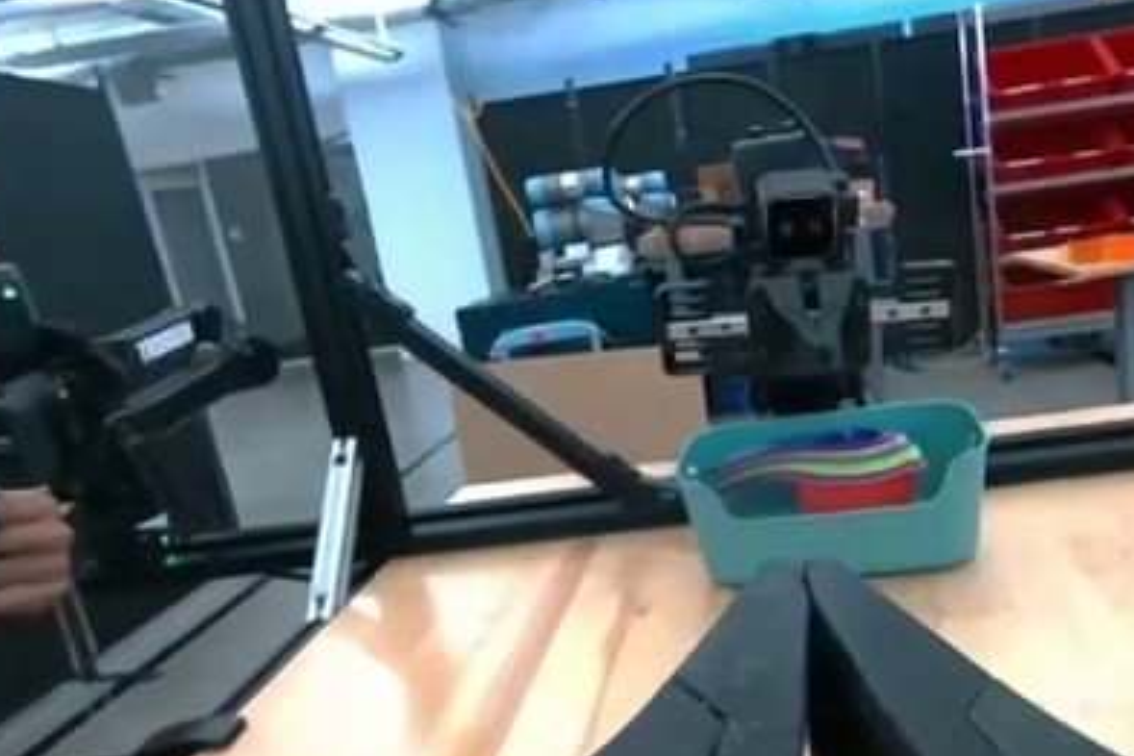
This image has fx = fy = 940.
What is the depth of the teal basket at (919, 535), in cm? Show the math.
Actual size ≈ 18.0 cm
Edge pixels: (687, 509), (983, 479)
Size in pixels = sqrt((983 - 687)^2 + (509 - 479)^2) = 298 px
Distance = focal length * actual size / size in pixels = 940 * 18.0 / 298 = 56.8 cm
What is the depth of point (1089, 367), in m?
3.542
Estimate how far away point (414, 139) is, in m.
4.327
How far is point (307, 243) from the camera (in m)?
0.691
